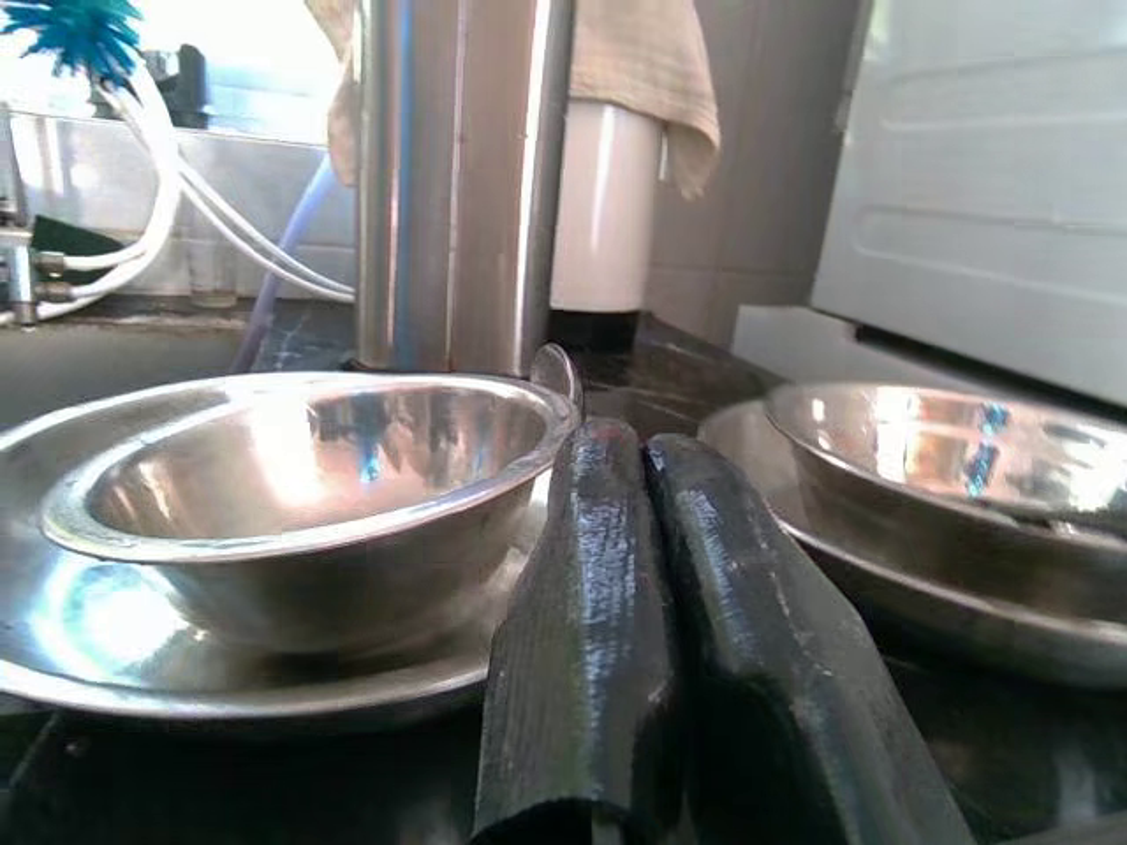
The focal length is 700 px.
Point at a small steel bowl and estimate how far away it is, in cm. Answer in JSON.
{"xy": [300, 562], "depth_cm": 13.8}
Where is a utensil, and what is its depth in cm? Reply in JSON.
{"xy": [99, 638], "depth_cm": 16.4}
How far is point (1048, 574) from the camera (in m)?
0.181
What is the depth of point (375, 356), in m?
0.388
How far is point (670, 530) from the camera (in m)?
0.072
